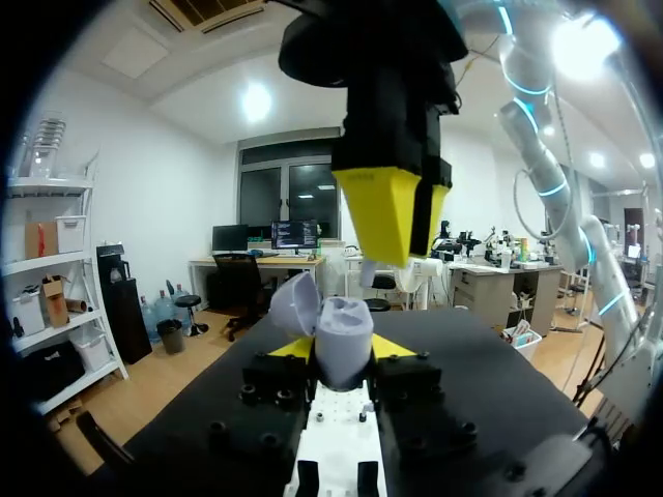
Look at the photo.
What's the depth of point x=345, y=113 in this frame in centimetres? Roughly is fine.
233cm
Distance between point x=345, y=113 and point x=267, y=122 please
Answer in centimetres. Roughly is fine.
104cm
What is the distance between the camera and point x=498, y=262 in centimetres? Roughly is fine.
145cm
